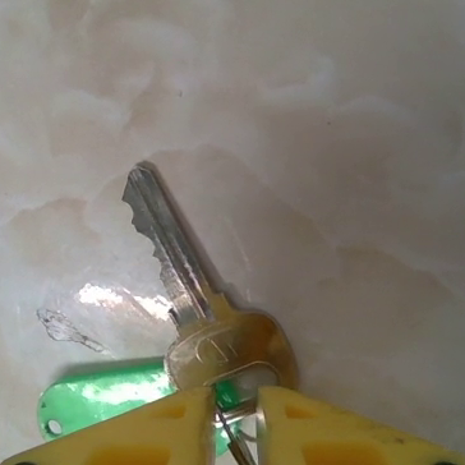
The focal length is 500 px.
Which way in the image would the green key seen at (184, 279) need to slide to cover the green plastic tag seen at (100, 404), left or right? left
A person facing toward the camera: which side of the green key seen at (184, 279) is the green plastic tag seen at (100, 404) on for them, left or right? right
